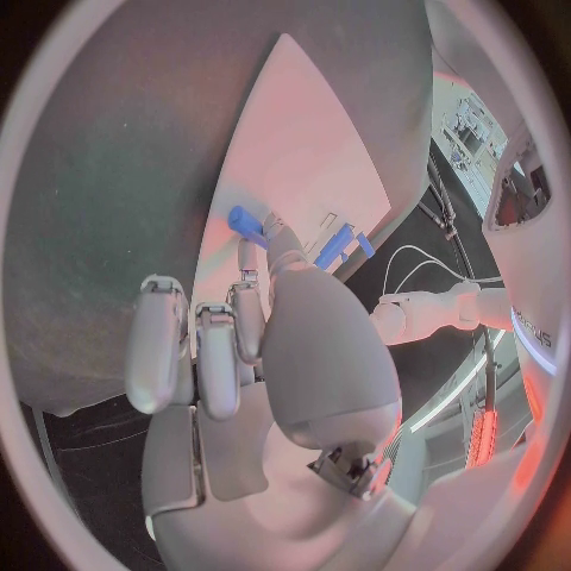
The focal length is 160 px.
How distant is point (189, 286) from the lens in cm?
13.9

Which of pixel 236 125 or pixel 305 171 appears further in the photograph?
pixel 305 171

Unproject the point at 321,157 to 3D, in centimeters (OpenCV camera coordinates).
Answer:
(3.3, -7.9, 10.8)

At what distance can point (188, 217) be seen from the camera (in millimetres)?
90

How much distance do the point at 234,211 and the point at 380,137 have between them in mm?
160

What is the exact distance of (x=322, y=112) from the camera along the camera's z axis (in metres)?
0.078

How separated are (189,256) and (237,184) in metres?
0.060

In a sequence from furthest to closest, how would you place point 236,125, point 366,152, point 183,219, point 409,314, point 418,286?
point 418,286, point 409,314, point 366,152, point 183,219, point 236,125

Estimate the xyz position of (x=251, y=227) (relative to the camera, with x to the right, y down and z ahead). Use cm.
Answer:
(-2.0, -3.3, 11.3)

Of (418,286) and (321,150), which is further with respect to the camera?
(418,286)

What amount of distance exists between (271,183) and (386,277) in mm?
784

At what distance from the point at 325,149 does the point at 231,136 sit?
7.2cm

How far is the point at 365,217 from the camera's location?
255mm

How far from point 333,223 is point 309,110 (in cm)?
11.8

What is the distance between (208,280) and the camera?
0.480 feet

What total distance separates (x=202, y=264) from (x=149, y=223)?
56 millimetres

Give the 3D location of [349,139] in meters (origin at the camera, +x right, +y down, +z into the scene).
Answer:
(0.058, -0.097, 0.106)

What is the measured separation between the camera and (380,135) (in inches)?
4.67

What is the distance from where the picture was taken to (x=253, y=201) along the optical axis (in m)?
0.108

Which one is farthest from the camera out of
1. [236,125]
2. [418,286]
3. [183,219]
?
[418,286]

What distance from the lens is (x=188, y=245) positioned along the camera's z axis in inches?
4.21

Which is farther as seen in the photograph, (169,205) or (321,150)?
(321,150)

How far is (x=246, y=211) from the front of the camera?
109 millimetres
